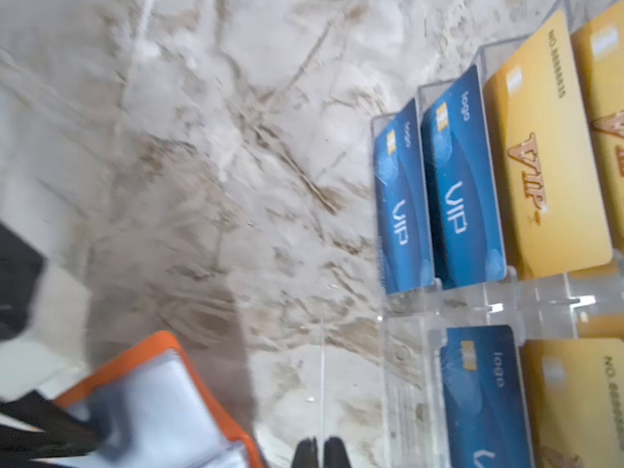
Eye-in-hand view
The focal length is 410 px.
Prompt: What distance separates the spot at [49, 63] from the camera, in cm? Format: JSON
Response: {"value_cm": 32.5}

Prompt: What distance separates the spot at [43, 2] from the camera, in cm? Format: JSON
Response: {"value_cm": 34.1}

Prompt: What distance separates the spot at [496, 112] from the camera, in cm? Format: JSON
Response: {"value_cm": 17.2}

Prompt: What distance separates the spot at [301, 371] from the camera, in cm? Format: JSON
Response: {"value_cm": 22.9}

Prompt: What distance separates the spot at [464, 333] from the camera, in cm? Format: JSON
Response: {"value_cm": 16.9}

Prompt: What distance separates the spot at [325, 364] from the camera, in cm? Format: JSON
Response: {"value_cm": 22.7}

